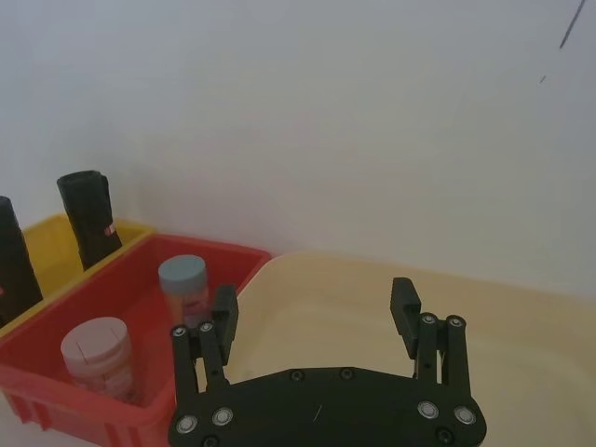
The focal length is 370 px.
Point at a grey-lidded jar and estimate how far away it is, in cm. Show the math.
Pixel: (182, 274)
Edges: (166, 294), (206, 288)
Apparent size = √((206 − 166)² + (294 − 288)²) = 40 px
True size ≈ 4.2 cm
Distance from the camera = focal length × true size ÷ apparent size = 370 × 4.2 ÷ 40 = 38.9 cm
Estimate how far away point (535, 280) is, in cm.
37.0
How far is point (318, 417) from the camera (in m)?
0.102
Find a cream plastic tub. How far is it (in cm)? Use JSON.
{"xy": [315, 307], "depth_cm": 44.7}
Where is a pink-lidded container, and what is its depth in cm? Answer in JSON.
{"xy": [96, 348], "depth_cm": 29.0}
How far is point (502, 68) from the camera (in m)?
0.303
